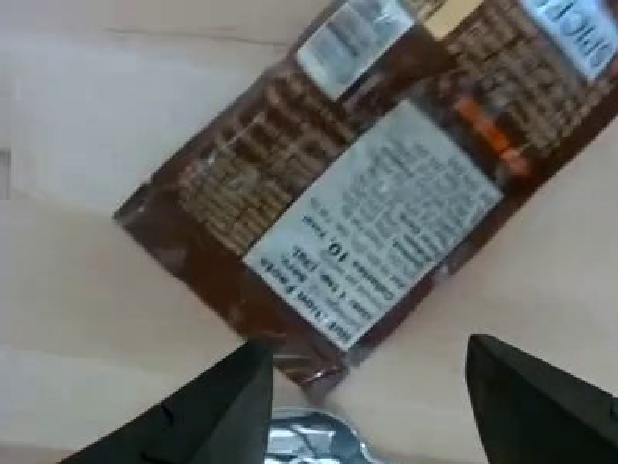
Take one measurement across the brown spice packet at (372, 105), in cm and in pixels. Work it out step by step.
True span ≈ 7.0 cm
Opposite edges: (306, 35), (494, 232)
Apparent span = √((494 - 306)² + (232 - 35)²) = 272 px
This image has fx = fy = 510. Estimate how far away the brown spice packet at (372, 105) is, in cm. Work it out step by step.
Depth = focal length · true span / apparent span = 510 · 7.0 / 272 = 13.1 cm
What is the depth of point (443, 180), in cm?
13.0
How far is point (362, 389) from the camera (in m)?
0.159
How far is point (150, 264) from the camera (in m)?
0.151
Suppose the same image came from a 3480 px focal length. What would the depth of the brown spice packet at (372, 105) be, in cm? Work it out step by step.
Depth = focal length · true span / apparent span = 3480 · 7.0 / 272 = 89.6 cm
